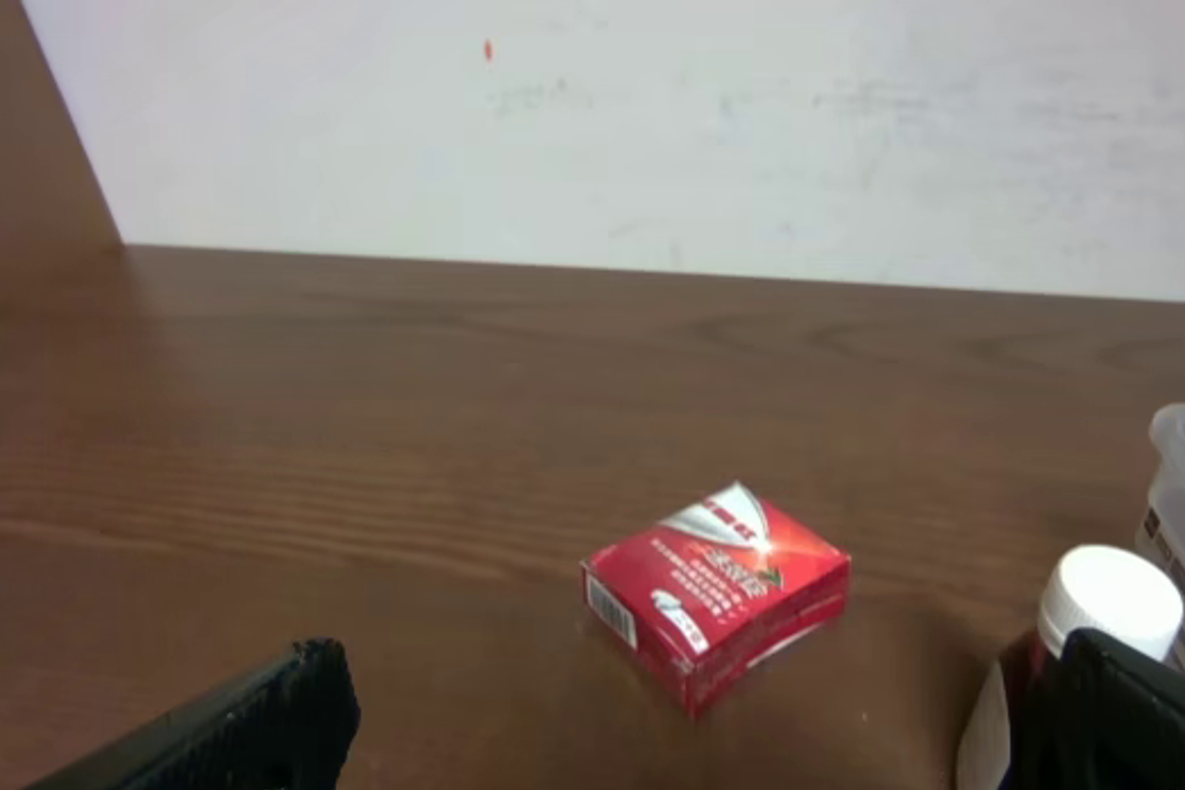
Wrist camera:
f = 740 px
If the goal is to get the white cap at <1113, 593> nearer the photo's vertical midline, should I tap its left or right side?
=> right
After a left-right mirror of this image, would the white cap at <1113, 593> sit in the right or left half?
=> left
